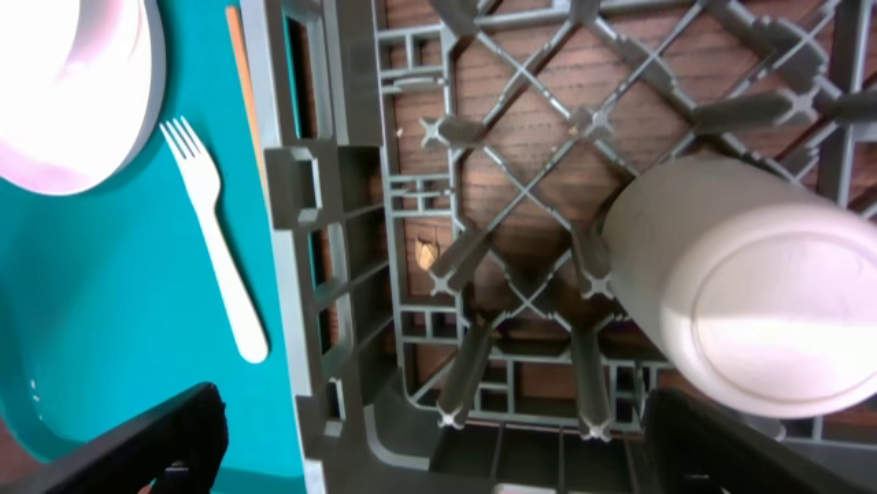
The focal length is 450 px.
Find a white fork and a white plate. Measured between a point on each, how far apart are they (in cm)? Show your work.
White fork: pixel (193, 158), depth ~ 27.3 cm
White plate: pixel (74, 135), depth ~ 29.5 cm
Difference in the image plane ~ 9.5 cm
Depth difference = 29.5 - 27.3 = 2.2 cm
Total distance = sqrt(difference in the image plane**2 + depth difference**2) = sqrt(9.5**2 + 2.2**2) = 9.8 cm
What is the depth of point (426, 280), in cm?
25.6
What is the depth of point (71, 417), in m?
0.366
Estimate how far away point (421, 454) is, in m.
0.218
